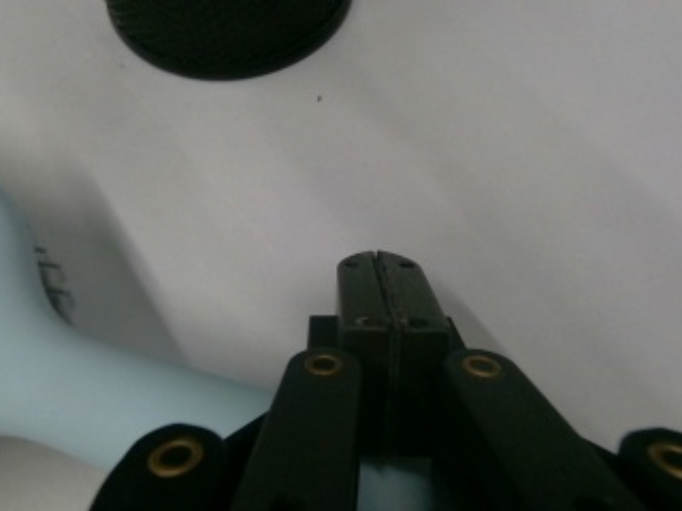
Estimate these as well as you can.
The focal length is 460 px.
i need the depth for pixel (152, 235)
Roughly 0.128 m.
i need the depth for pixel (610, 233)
Roughly 0.130 m.
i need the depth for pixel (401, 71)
Roughly 0.149 m.
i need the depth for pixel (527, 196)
Roughly 0.133 m.
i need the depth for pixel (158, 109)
Roughly 0.143 m.
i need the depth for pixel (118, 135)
Roughly 0.140 m.
